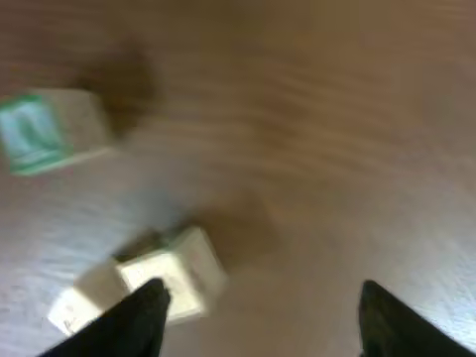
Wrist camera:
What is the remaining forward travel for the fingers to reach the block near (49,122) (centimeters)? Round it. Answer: Roughly 6 centimeters.
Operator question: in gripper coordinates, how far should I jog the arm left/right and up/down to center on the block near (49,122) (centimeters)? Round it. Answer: 9 centimeters left, then 4 centimeters up.
